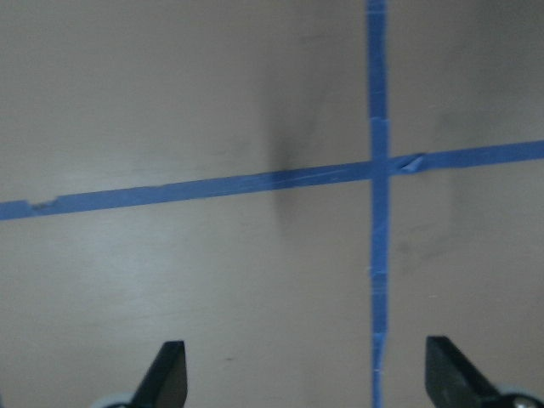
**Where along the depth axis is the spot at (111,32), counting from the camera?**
19cm

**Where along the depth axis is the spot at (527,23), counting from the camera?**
19cm

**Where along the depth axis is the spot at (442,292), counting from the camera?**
23cm

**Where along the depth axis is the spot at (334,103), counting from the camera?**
20cm

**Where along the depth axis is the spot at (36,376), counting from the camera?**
24cm

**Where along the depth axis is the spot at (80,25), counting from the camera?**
19cm

